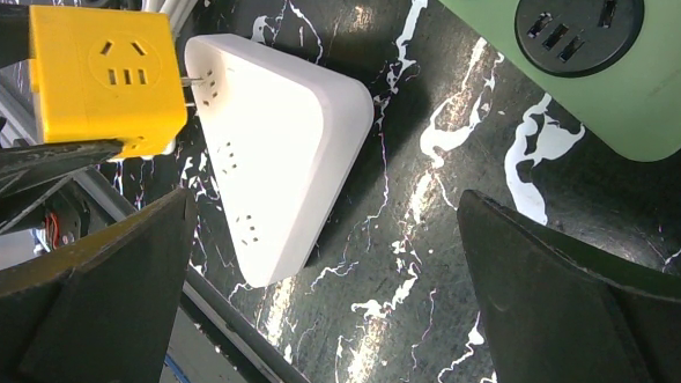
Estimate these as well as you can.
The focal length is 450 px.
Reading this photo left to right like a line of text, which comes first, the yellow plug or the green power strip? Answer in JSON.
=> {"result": "the yellow plug"}
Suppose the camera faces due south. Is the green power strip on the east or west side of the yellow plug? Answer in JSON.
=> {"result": "west"}
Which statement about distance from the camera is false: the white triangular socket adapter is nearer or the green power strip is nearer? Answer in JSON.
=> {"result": "the white triangular socket adapter is nearer"}
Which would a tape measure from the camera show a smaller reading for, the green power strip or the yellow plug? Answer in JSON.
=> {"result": "the green power strip"}
